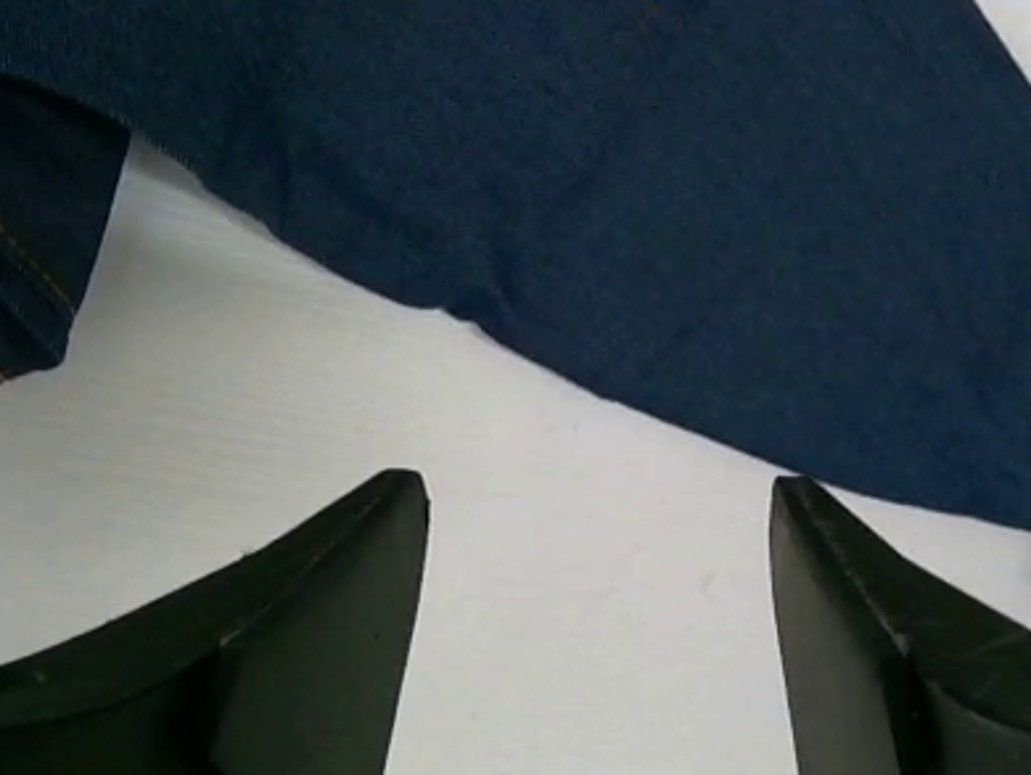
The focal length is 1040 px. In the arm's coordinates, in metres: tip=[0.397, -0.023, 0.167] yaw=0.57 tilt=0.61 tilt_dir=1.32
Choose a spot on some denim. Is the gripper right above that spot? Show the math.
Denim: pixel (564, 33)
Where the gripper would land: (355, 207)
Gap right in the picture ≈ 0.059 m
Gap up in the picture ≈ 0.038 m
Picture right, in the arm's axes = (cos(yaw), sin(yaw)) = (cos(0.57), sin(0.57)) = (0.842, 0.540)
Picture up, in the arm's axes = (-sin(yaw), cos(yaw)) = (-0.540, 0.842)
Move = gap right × picture right + gap up × picture up = 0.059 × (0.842, 0.540) + 0.038 × (-0.540, 0.842) = (0.029, 0.064) m
Goal = tip + move = (0.397, -0.023) + (0.029, 0.064) = (0.426, 0.041) m
Length of the move = √(0.029² + 0.064²) = 0.070 m
Lined up (within 0.02 m)? 0.070 ≥ 0.02, so no
